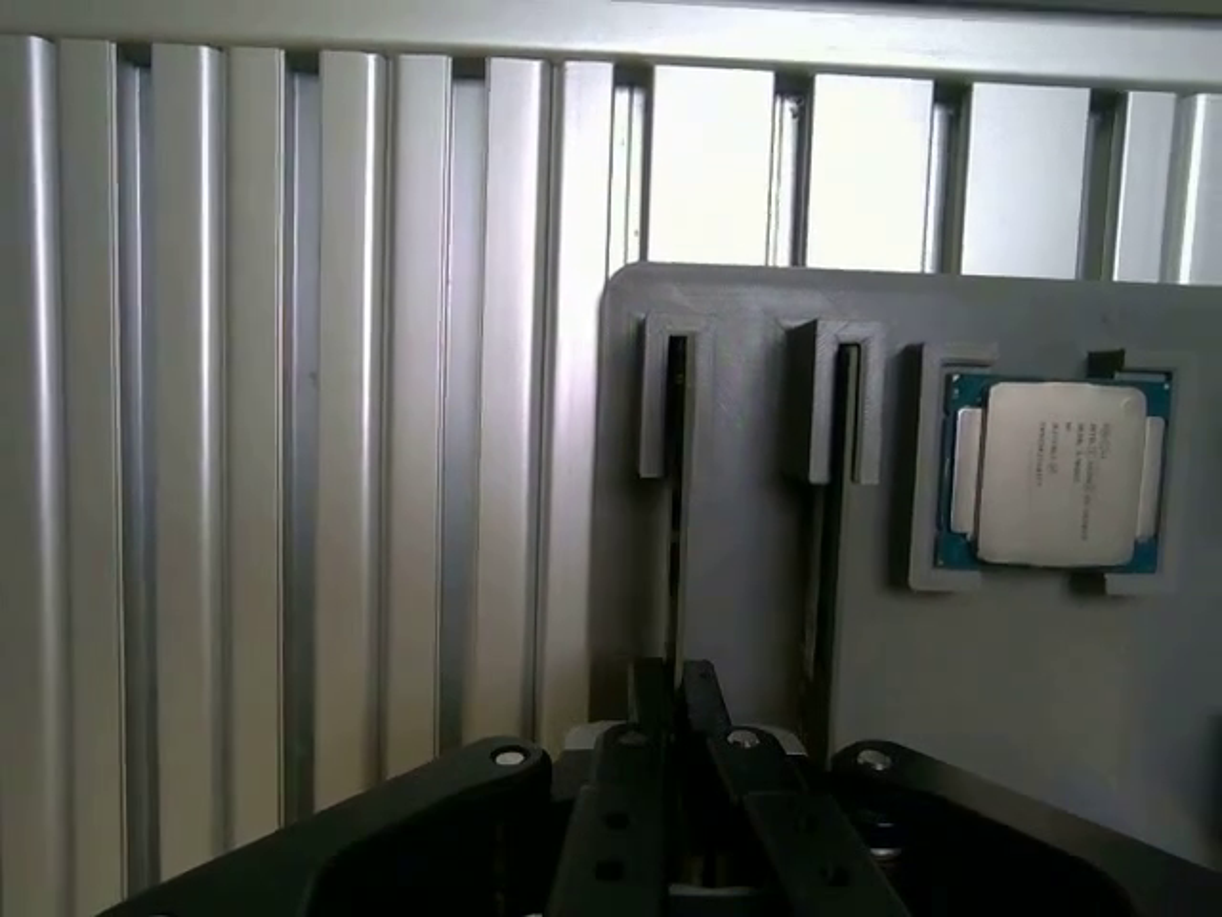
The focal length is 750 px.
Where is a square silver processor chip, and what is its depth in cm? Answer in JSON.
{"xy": [1062, 440], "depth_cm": 16.9}
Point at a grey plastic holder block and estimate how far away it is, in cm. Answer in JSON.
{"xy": [1072, 692], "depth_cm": 18.7}
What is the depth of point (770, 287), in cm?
17.9
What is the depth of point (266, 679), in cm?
18.9
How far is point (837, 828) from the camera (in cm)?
8.1
